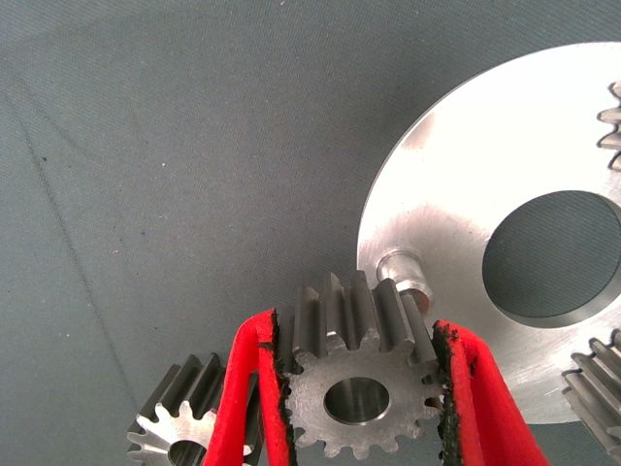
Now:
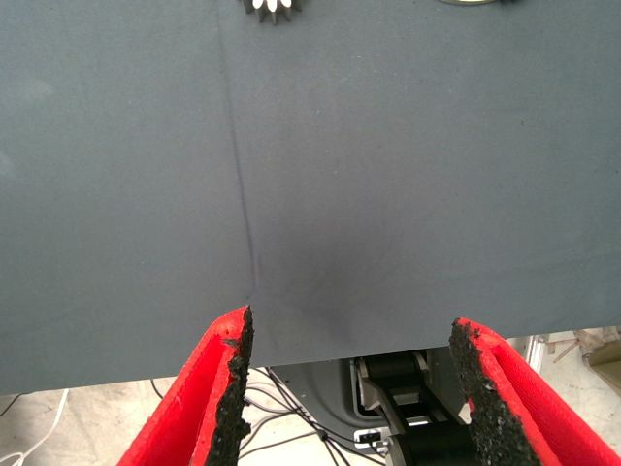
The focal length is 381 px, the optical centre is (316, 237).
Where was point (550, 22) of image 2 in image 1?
out of view
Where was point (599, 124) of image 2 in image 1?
out of view
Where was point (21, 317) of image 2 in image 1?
out of view
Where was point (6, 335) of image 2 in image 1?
out of view
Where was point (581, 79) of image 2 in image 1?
out of view
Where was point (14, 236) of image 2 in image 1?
out of view
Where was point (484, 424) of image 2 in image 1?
on the gripper
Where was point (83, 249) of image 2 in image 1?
out of view
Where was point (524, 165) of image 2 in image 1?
out of view
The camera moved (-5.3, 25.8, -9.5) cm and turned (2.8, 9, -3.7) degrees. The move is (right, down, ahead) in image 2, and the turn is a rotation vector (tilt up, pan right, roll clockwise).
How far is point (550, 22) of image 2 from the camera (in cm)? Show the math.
In image 1: out of view, so can't triangulate
Estimated depth ≈ 27.4 cm
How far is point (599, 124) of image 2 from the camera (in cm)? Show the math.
In image 1: out of view, so can't triangulate
Estimated depth ≈ 29.4 cm
